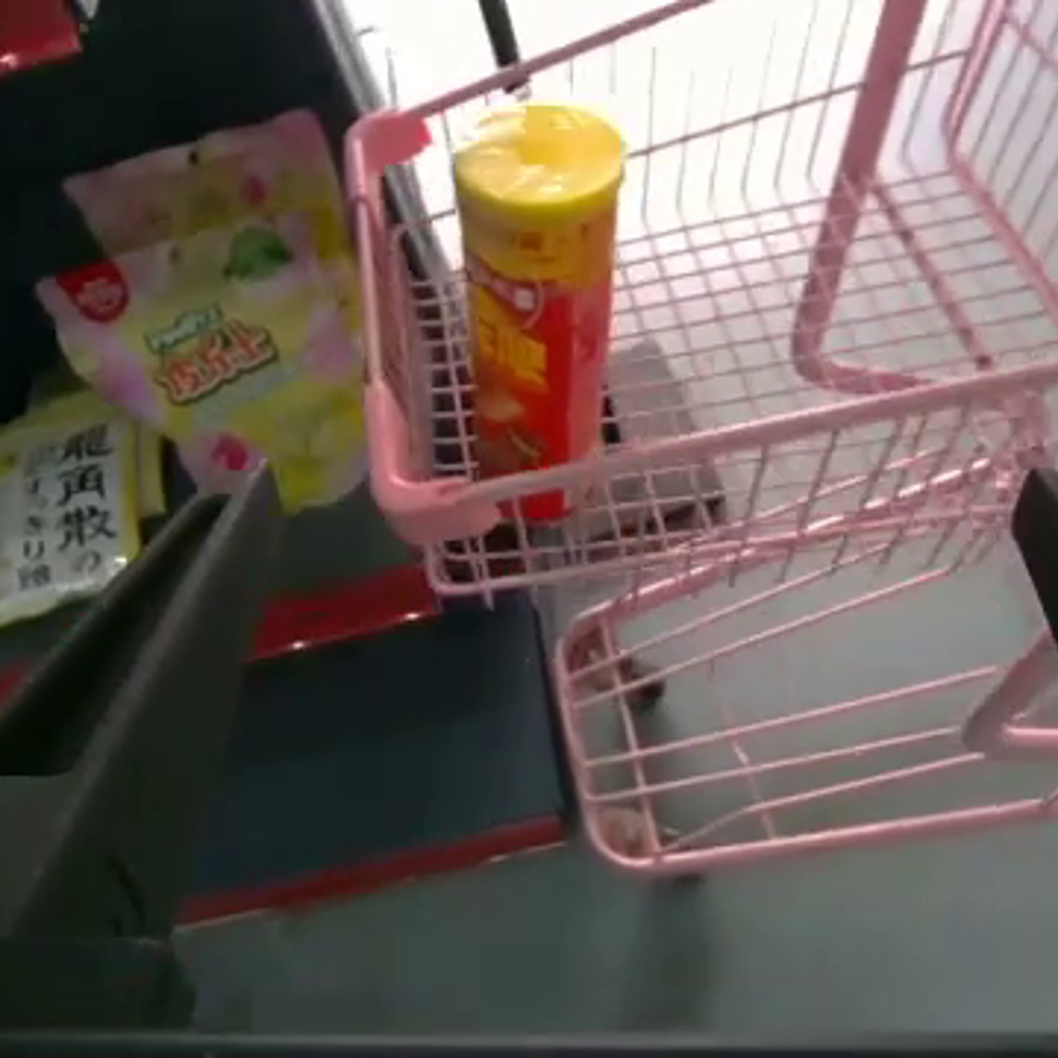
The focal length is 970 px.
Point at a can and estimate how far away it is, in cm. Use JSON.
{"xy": [536, 295], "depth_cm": 39.6}
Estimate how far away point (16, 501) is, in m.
0.71
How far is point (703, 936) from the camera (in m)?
0.97
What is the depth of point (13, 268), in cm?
74.5
